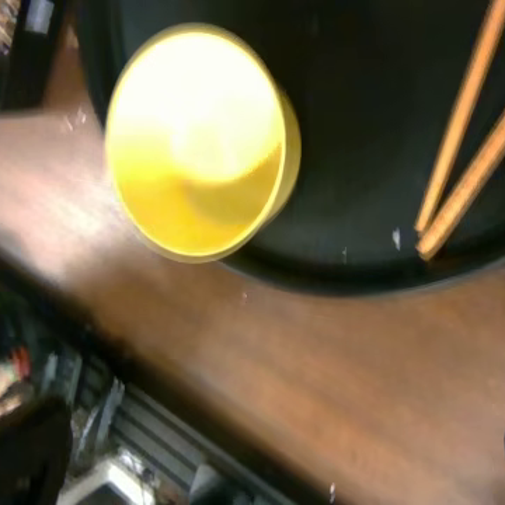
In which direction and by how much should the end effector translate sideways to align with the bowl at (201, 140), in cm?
Left by 5.7 centimetres.
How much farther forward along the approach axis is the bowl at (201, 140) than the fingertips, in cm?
22.6 centimetres.
